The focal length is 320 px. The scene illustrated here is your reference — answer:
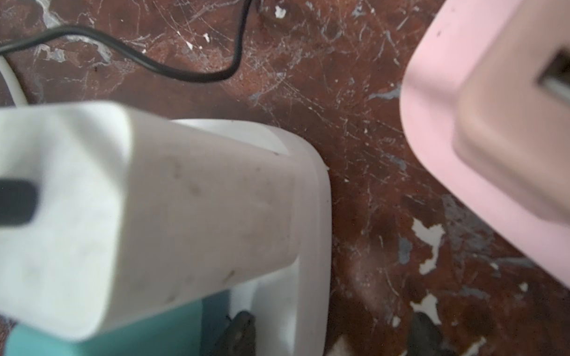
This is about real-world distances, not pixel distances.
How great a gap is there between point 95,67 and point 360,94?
6.63 inches

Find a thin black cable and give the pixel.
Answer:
[134,57]

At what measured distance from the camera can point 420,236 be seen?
10.8 cm

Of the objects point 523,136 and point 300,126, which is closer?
point 523,136

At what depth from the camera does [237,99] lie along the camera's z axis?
15.0 centimetres

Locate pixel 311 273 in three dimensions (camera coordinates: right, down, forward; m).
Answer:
(0.009, 0.029, 0.108)

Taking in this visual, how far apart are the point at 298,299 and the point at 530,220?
67 mm

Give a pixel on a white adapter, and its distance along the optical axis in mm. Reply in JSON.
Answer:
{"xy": [109, 213], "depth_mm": 49}

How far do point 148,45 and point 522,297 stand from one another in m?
0.201

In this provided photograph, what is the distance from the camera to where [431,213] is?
10.6 centimetres

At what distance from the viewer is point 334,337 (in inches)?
4.90

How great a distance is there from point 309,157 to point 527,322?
0.276 ft

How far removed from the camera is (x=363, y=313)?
119 mm

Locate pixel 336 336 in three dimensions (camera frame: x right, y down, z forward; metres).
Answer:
(0.020, 0.055, 0.124)

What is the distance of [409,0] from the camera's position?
0.360 ft

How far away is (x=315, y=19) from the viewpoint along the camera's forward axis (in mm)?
130

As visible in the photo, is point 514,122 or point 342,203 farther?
point 342,203

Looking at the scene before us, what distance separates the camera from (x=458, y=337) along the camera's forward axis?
10.2cm

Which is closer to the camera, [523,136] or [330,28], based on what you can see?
[523,136]
